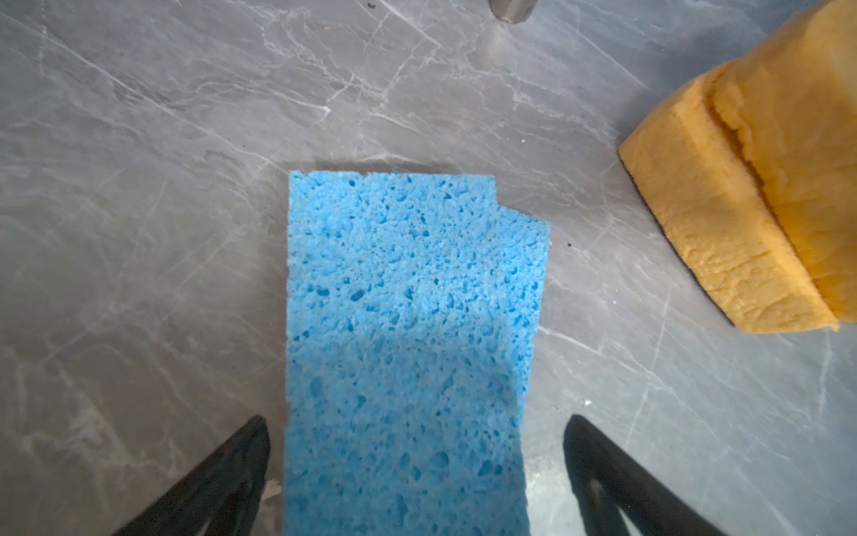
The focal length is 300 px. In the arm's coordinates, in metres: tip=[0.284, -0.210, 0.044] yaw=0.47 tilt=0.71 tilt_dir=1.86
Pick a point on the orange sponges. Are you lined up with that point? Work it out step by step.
Orange sponges: pixel (741, 209)
Where the gripper would land, going straight down: (411, 428)
Error right in the picture ≈ 0.140 m
Error up in the picture ≈ 0.076 m
Picture right, in the arm's axes = (cos(yaw), sin(yaw)) = (cos(0.47), sin(0.47)) = (0.892, 0.453)
Picture up, in the arm's axes = (-sin(yaw), cos(yaw)) = (-0.453, 0.892)
Move = error right × picture right + error up × picture up = 0.140 × (0.892, 0.453) + 0.076 × (-0.453, 0.892) = (0.090, 0.131) m
Goal = tip + move = (0.284, -0.210) + (0.090, 0.131) = (0.374, -0.079) m
Length of the move = √(0.090² + 0.131²) = 0.159 m
Lined up (within 0.02 m)? 0.159 ≥ 0.02, so no
